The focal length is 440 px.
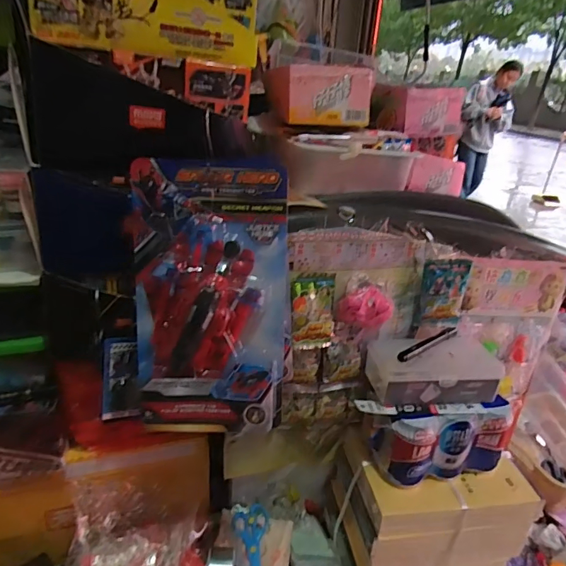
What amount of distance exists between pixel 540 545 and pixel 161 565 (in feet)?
2.269

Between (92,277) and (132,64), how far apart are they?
0.794ft

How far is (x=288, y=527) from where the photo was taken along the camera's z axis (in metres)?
0.717

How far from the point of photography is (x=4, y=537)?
64.2cm

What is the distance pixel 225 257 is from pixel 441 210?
0.391 m

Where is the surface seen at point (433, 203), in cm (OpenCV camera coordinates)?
(23.9, -12.5, 70.0)

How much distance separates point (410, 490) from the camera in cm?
63.5

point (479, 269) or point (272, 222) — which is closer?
point (272, 222)

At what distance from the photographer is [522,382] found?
2.587ft

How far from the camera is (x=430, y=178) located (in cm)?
76.3

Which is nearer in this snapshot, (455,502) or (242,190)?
(242,190)

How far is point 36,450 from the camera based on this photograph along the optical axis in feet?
1.923

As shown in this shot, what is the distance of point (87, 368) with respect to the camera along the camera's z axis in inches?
22.03

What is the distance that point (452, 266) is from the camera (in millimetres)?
640

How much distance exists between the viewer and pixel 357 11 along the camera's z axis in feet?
5.328

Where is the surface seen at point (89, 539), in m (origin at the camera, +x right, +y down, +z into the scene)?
(-0.264, 0.351, 0.605)

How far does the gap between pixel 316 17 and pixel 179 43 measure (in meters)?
1.330

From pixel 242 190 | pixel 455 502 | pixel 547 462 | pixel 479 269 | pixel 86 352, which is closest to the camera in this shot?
pixel 242 190

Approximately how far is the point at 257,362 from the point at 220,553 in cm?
33.8

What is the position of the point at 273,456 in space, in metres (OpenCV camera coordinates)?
(-0.016, 0.284, 0.727)

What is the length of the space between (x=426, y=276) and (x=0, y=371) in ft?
1.971

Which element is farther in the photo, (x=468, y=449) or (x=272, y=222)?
(x=468, y=449)

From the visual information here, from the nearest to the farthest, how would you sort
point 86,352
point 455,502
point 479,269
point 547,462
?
point 86,352, point 455,502, point 479,269, point 547,462
